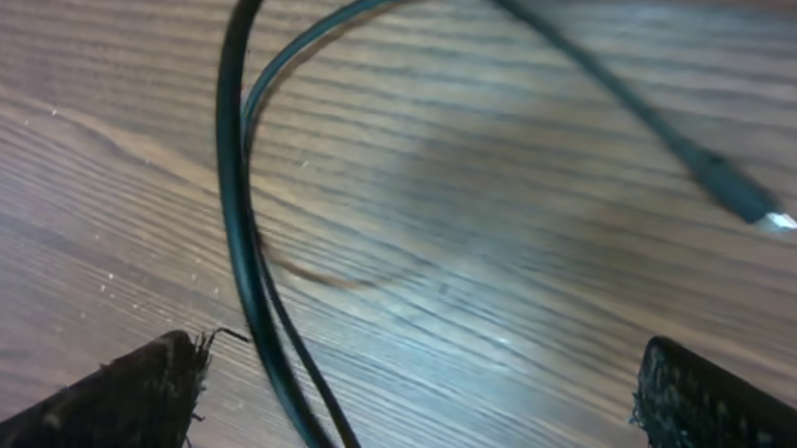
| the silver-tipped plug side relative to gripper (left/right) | Right. |
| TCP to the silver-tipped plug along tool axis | 7 cm. |
